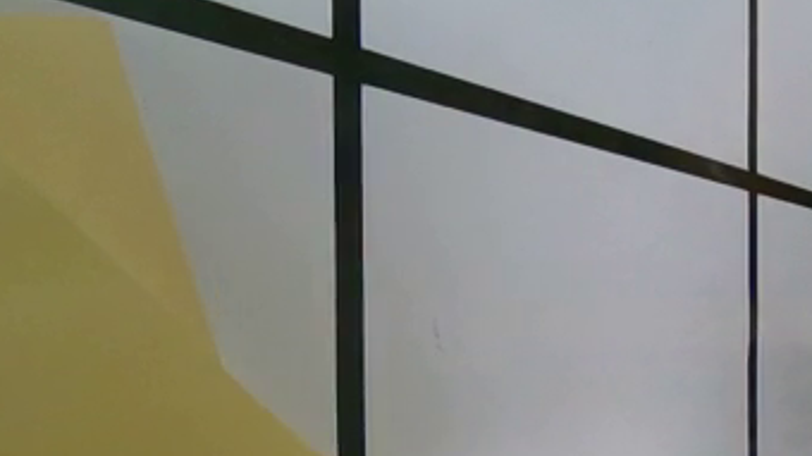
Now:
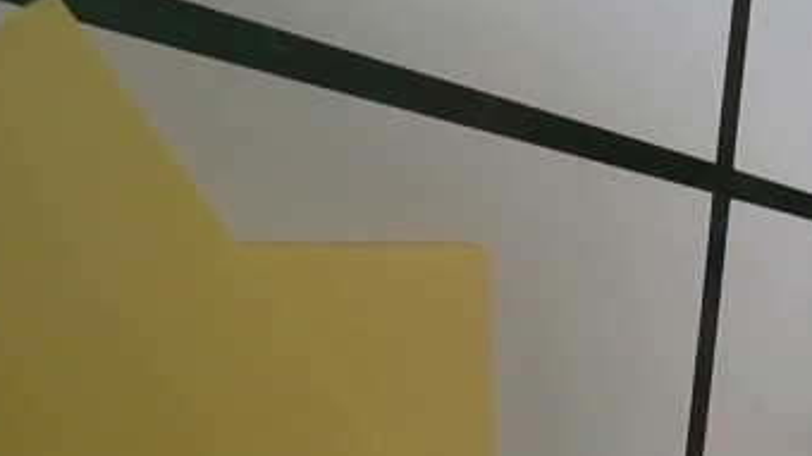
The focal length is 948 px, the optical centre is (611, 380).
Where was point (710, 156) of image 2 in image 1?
[324, 30]
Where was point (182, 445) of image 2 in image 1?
out of view
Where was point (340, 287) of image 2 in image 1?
out of view
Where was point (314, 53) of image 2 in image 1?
out of view
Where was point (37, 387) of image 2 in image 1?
out of view
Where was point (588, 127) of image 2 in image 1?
out of view
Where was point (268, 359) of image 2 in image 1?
out of view
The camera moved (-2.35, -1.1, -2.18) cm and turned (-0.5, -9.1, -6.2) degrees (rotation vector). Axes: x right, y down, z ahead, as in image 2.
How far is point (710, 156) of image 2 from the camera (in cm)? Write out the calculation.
Match in image 1: (324, 30)
Lens distortion: small
With the camera's turn undone = (324, 30) rotated by (0.5, 9.1, 6.2) degrees = (519, 11)
Disparity in x = 519 - 710 = -191 px
Pixels from centre = 519 - 611 = -92 px
Depth = (focal length * move right - pixels from centre * move ahead) / disparity = (948 * (-2.35) - (-92) * (-2.18)) / (-191) = (-2227.8 - 200.56) / (-191) = -2428.36 / (-191) = 12.7 cm
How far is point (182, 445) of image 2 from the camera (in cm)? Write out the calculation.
Match in image 1: out of view, so can't triangulate
Depth by eye: about 8.1 cm
